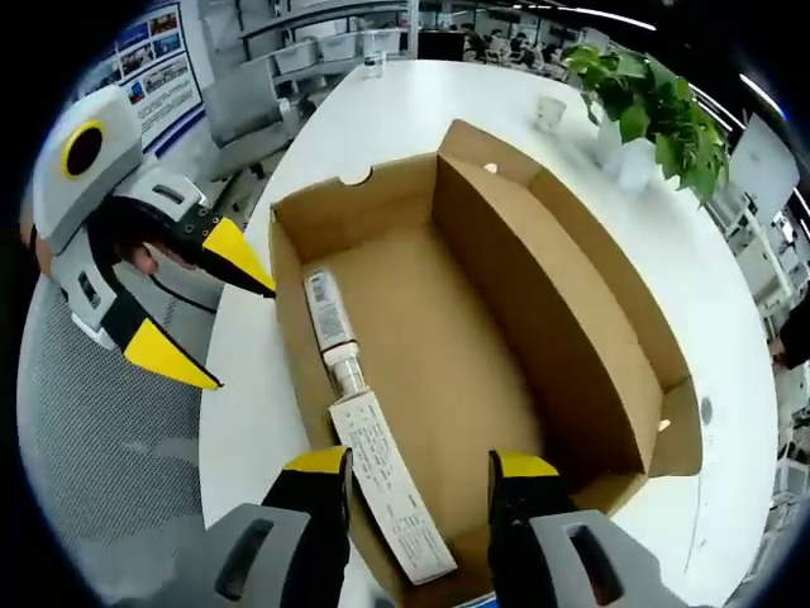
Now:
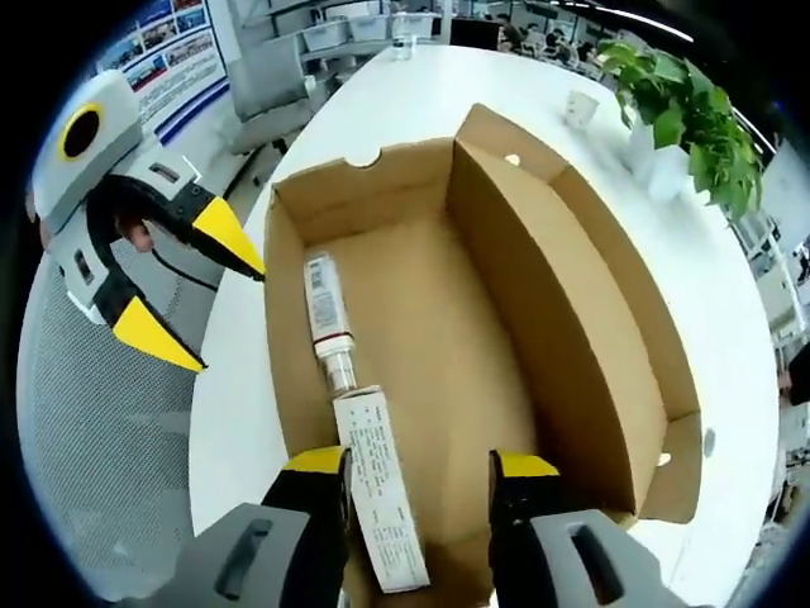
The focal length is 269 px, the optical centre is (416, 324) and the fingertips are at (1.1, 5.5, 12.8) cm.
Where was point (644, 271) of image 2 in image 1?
[624, 260]
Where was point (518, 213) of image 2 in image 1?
[503, 217]
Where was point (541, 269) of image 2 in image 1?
[528, 265]
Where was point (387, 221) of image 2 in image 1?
[380, 234]
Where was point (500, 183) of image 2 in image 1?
[483, 191]
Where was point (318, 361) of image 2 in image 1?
[327, 369]
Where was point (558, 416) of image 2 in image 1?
[558, 400]
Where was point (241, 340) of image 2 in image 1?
[246, 356]
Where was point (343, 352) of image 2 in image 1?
[351, 359]
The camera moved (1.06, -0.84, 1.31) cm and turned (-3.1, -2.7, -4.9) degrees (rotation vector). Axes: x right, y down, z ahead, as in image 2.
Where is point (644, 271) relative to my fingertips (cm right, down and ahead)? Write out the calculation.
Same point in image 1: (624, 260)
Lens distortion: too large to triangulate
Estimated depth ≈ 18.4 cm
Right of the camera ≈ 21.8 cm
Down from the camera ≈ -5.1 cm
From the fingertips = (right, down, depth) - fingertips = (21.8, -5.1, 18.4) - (1.1, 5.5, 12.8) = (20.7, -10.6, 5.6) cm
Between the fingers? no
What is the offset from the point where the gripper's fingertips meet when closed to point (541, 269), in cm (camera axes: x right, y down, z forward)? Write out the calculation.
Same point in image 1: (528, 265)
Lens distortion: small
Corrected for the turn = (528, 265) rotated by (3.1, 2.7, 4.9) degrees = (550, 259)
Disparity in y = 259 - 269 = -10 px
Pixels from centre = 259 - 324 = -65 px
Depth = (focal length × move down - pixels from centre × move ahead) / disparity = (269 × (-0.84) - (-65) × 1.31) / (-10) = (-225.96 - (-85.15)) / (-10) = -140.81 / (-10) = 14.1 cm
Right of the camera ≈ 7.2 cm
Down from the camera ≈ -3.2 cm
From the fingertips = (right, down, depth) - fingertips = (7.2, -3.2, 14.1) - (1.1, 5.5, 12.8) = (6.1, -8.7, 1.3) cm
Between the fingers? no
